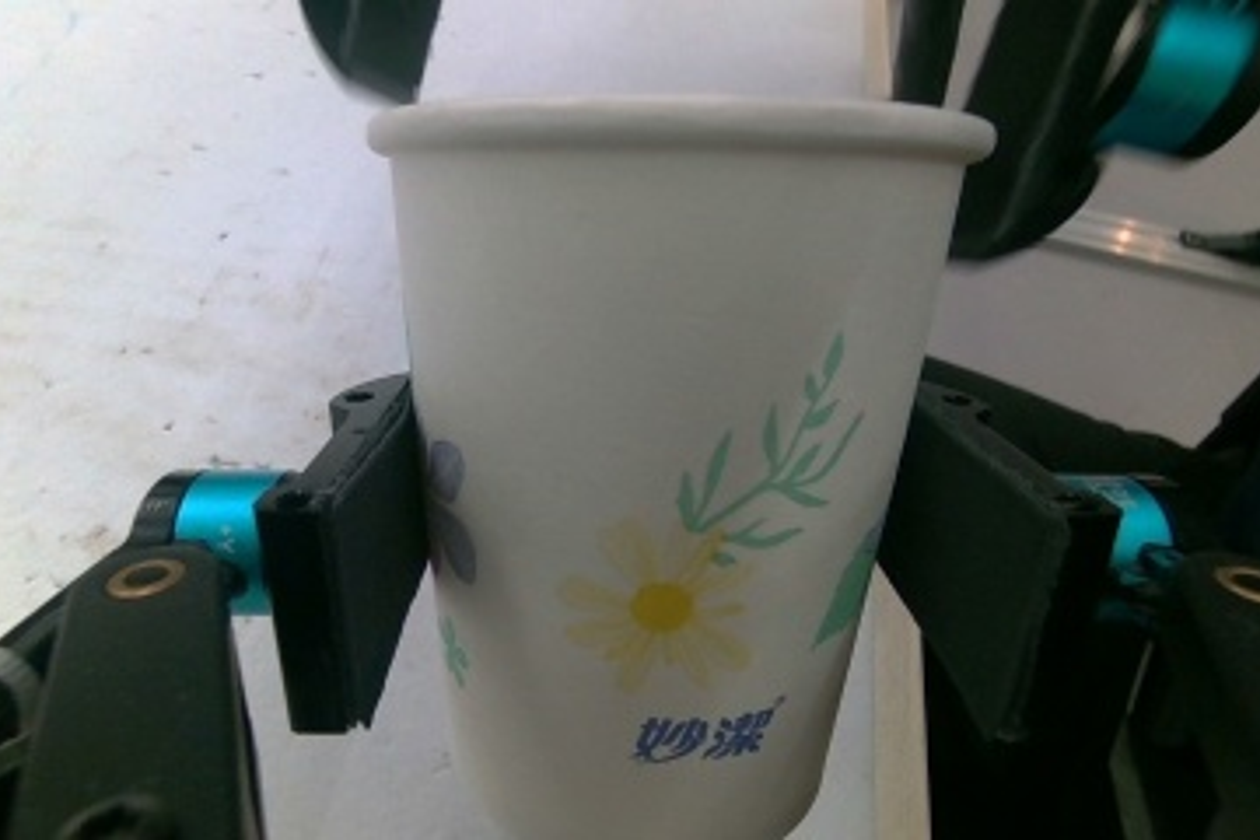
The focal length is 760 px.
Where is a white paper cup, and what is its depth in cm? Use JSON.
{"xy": [670, 253], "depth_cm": 6.4}
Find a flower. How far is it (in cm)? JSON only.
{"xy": [649, 621], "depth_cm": 7.8}
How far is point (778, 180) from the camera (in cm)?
6.2
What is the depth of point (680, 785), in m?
0.085
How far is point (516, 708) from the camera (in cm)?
8.7
